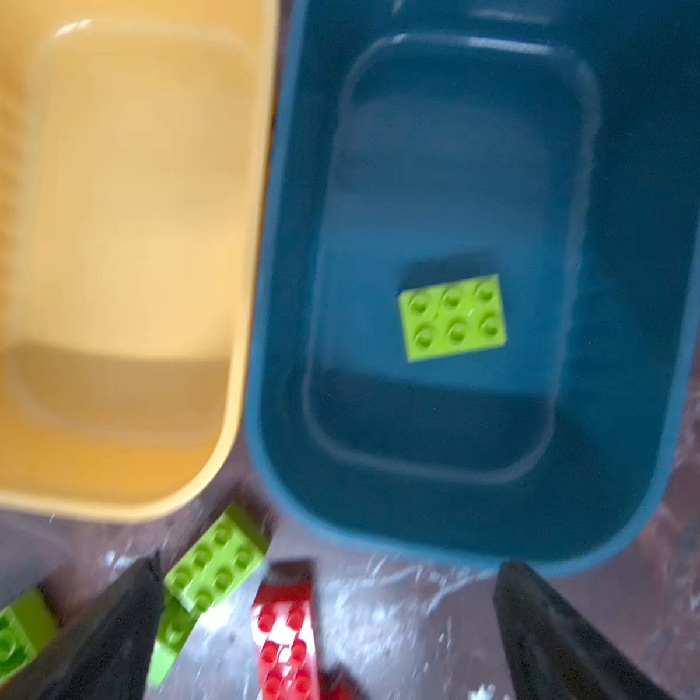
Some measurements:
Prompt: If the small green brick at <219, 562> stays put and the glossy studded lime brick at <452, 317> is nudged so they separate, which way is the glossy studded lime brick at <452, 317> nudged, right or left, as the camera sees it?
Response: Right

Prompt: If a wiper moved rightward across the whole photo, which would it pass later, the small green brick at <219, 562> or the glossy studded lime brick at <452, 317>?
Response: The glossy studded lime brick

